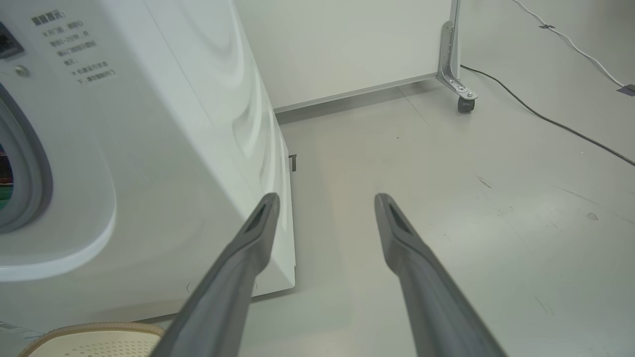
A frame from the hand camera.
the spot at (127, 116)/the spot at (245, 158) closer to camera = spot at (127, 116)
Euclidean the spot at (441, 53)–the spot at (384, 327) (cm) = 81
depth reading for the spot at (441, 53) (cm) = 76
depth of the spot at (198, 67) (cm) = 25
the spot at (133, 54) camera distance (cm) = 16
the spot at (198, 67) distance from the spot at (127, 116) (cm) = 10
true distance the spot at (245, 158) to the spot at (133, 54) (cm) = 18
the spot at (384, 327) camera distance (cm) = 40
